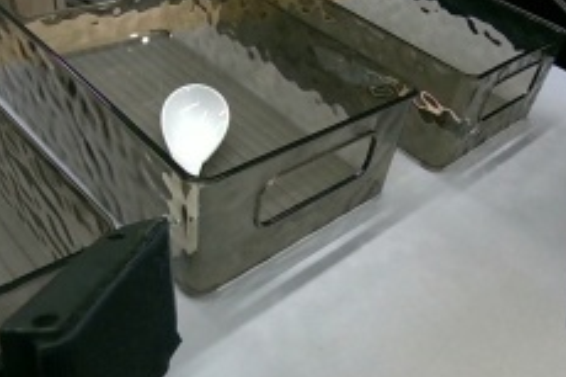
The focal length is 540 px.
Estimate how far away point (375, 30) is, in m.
0.36
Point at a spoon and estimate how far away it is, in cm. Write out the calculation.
Pixel: (195, 114)
Endpoints: (165, 104), (221, 145)
Apparent size = sqrt((221 - 165)**2 + (145 - 104)**2) = 69 px
True size ~ 4.6 cm
Distance = focal length * true size / apparent size = 540 * 4.6 / 69 = 36.0 cm
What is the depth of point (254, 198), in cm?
24.1
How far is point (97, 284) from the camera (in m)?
0.07
